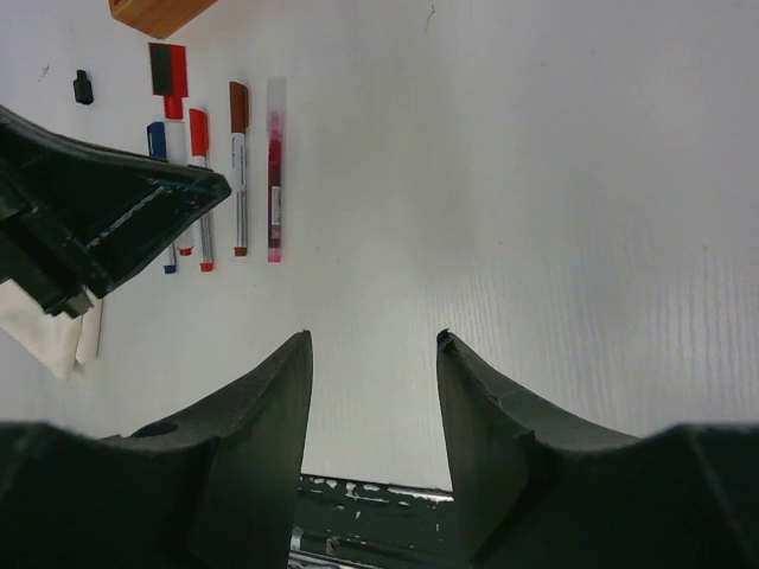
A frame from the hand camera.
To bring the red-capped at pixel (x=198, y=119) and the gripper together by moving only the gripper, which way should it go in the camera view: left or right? left
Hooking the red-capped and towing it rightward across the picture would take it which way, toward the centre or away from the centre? toward the centre
